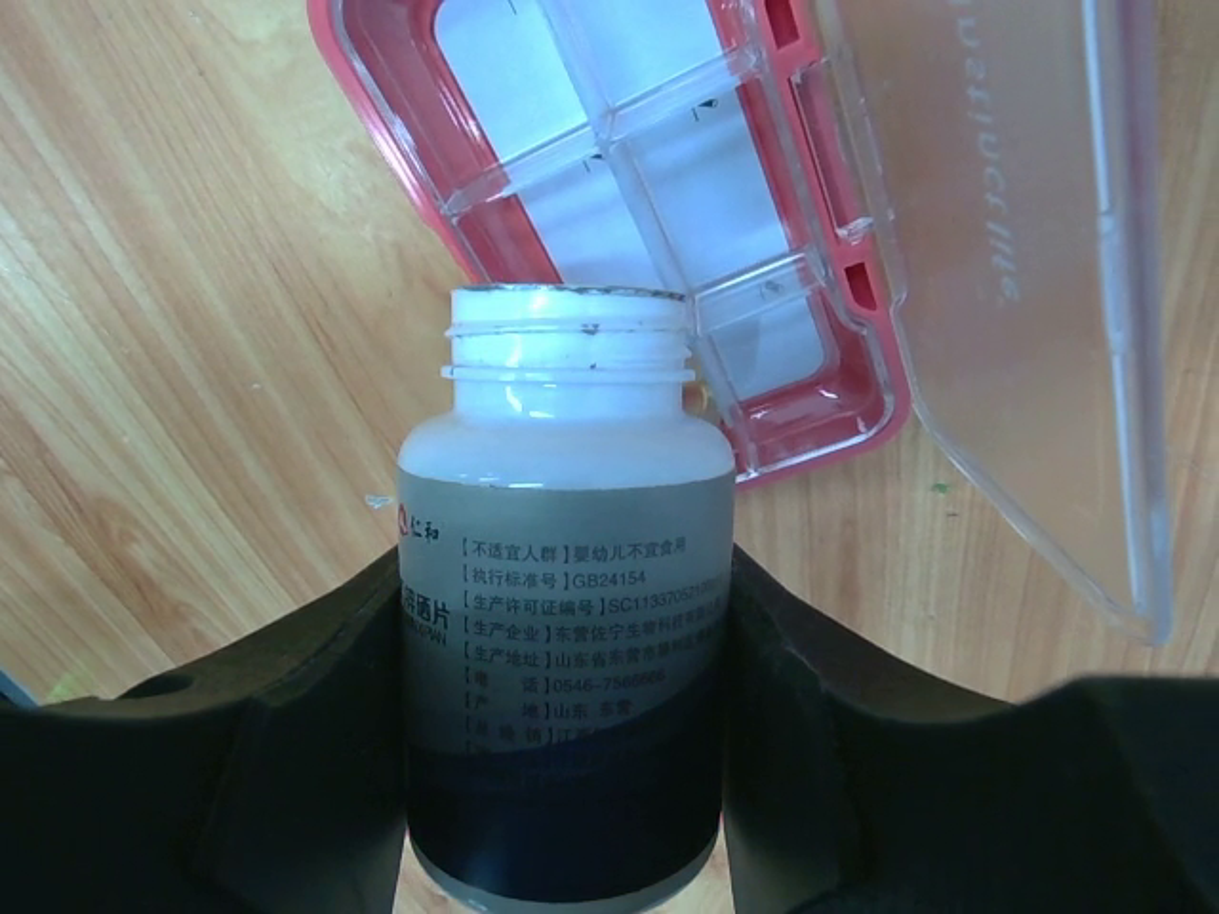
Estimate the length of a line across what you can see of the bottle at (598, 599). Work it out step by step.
Actual size: about 4.5 cm
Opposite edges: (402, 599), (726, 599)
Size in the image = 726 - 402 = 324 px
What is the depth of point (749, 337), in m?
0.146
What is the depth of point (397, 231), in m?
0.142
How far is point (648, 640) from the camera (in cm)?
9.4
